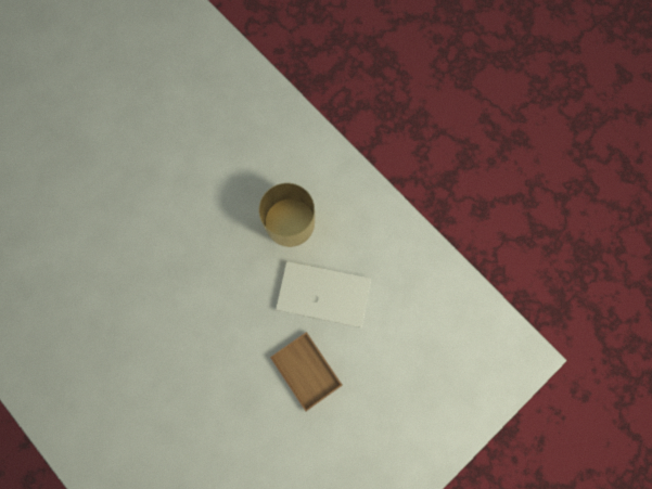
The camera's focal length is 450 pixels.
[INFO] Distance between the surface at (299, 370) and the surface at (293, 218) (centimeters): 23 cm
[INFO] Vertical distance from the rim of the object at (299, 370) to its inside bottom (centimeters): 1 cm
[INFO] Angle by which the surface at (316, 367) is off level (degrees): 0 deg
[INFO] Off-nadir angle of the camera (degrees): 13 deg
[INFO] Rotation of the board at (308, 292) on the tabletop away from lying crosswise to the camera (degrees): 11 deg
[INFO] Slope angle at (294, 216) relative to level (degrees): 0 deg
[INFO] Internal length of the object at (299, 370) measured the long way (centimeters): 9 cm
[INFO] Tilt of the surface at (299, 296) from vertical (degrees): 90 deg
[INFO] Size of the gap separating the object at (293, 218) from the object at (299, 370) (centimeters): 13 cm
